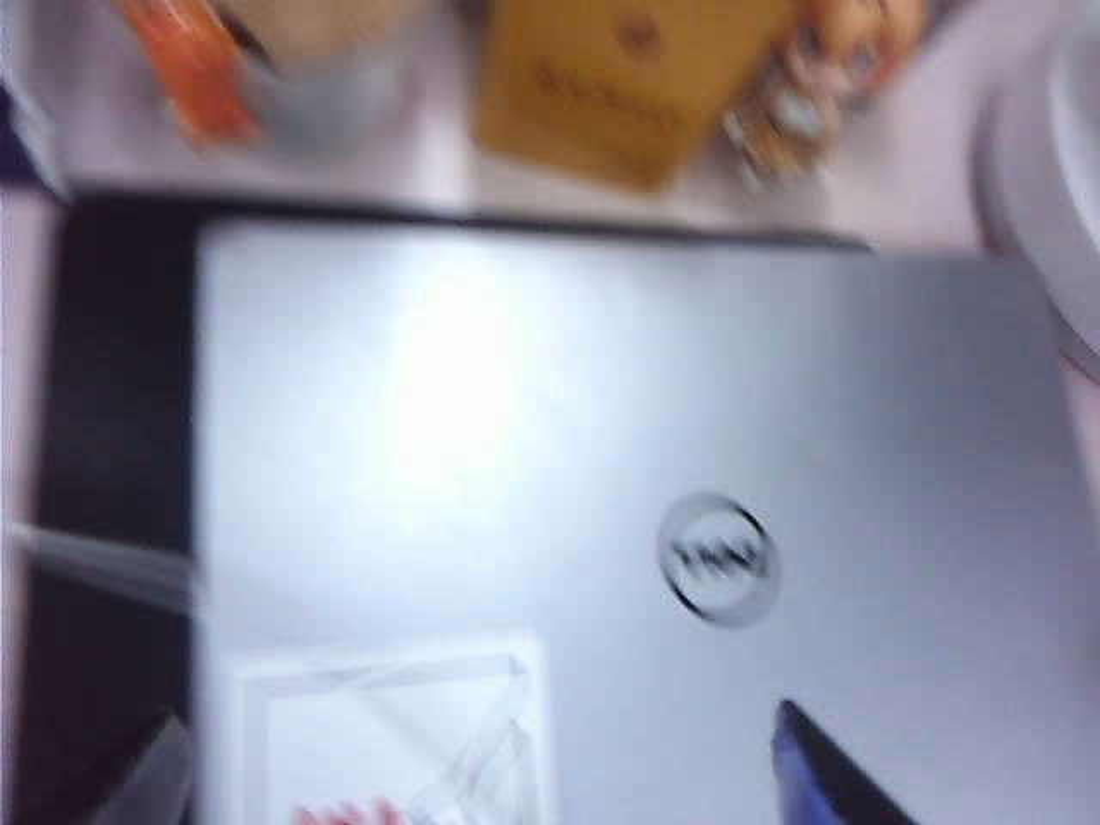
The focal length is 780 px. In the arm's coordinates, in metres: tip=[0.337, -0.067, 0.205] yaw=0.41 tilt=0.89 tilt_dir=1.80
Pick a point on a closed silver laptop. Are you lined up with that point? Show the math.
Closed silver laptop: pixel (602, 447)
Where the gripper would land if lowered straight down: (426, 688)
Offset right in the image ≈ 0.053 m
Offset up in the image ≈ 0.077 m
Image right, in the arm's axes = (cos(yaw), sin(yaw)) = (cos(0.41), sin(0.41)) = (0.917, 0.399)
Image up, in the arm's axes = (-sin(yaw), cos(yaw)) = (-0.399, 0.917)
Move = offset right × image right + offset up × image up = 0.053 × (0.917, 0.399) + 0.077 × (-0.399, 0.917) = (0.018, 0.092) m
Target = tip + move = (0.337, -0.067) + (0.018, 0.092) = (0.355, 0.025) m
Length of the move = √(0.018² + 0.092²) = 0.094 m
Lined up (within 0.02 m)? 0.094 ≥ 0.02, so no
